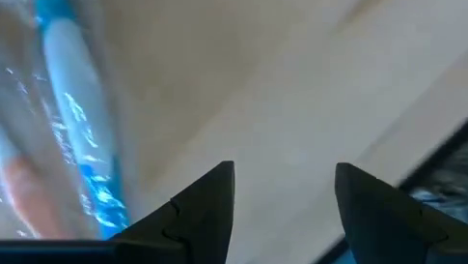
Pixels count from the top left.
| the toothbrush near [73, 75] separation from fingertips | 0.077 m |
